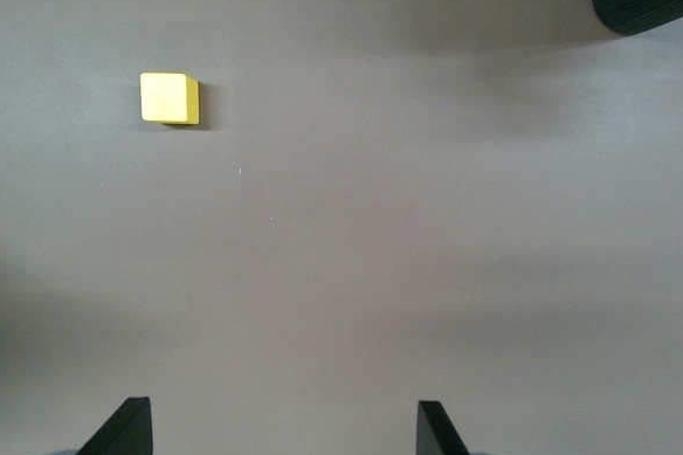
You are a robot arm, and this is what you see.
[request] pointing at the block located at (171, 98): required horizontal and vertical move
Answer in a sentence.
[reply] In the plane normal to the approach direction, the tool must move to align with the block located at (171, 98) by 145 mm left and 181 mm up.
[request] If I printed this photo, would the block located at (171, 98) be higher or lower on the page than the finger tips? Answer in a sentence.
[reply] In the photo, the block located at (171, 98) appears higher than the finger tips.
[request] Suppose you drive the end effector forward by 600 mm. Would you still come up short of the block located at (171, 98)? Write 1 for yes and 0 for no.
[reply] 0
